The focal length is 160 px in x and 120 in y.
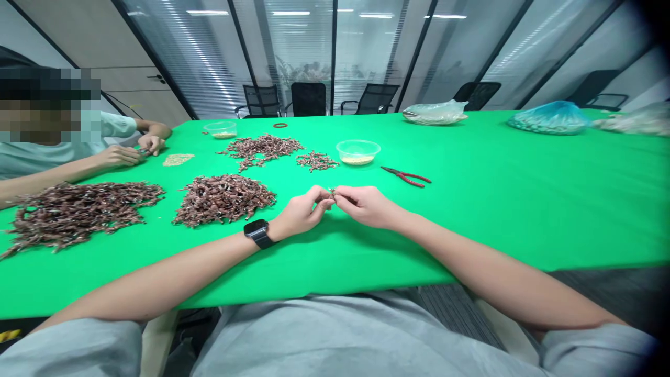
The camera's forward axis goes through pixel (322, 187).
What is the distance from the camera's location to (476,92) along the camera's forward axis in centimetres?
138.7

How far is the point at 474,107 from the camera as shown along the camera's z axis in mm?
1498

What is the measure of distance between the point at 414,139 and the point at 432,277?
772 millimetres

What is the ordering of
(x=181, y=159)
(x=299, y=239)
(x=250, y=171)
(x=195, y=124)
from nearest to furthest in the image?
(x=299, y=239) → (x=250, y=171) → (x=181, y=159) → (x=195, y=124)

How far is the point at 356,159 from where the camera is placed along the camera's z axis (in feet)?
1.727

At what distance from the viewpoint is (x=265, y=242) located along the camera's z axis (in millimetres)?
273

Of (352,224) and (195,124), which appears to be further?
(195,124)

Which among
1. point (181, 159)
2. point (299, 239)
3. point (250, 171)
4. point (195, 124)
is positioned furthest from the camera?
point (195, 124)

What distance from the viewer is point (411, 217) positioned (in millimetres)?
258

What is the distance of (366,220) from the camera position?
10.17 inches

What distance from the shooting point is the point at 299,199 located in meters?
0.278

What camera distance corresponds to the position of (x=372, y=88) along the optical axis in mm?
1987

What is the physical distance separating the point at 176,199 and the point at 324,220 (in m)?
0.385

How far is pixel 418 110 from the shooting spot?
34.96 inches

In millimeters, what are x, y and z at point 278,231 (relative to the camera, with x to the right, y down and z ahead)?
(-74, 98, 279)

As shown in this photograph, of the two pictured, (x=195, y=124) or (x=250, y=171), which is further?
(x=195, y=124)

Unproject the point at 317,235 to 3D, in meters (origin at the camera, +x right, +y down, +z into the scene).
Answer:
(-0.008, 0.119, 0.312)

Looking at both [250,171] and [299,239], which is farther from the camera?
[250,171]

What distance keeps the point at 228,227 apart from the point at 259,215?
2.68 inches

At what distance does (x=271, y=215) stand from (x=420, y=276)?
31.3 cm

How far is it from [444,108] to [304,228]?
1.104 meters

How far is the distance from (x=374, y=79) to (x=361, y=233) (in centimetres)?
555.3

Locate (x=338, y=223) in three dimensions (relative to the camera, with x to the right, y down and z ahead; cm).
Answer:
(3.5, 9.4, 33.5)
